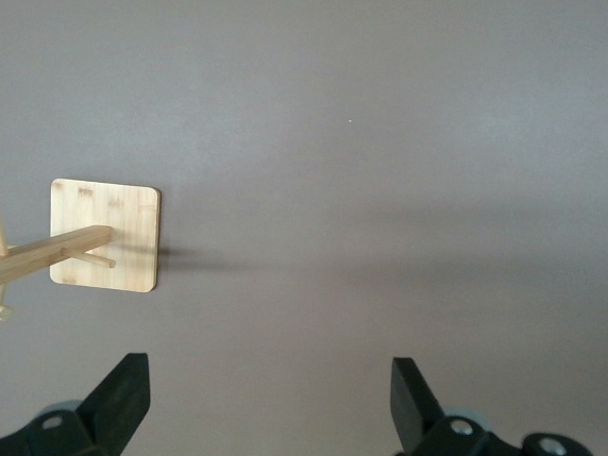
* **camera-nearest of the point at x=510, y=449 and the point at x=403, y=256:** point at x=510, y=449
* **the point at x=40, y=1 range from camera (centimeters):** 57
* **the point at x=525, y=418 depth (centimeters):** 66
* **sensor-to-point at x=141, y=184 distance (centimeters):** 61
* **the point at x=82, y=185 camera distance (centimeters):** 60
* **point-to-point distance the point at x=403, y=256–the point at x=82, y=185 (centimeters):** 49
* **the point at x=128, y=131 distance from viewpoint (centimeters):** 60
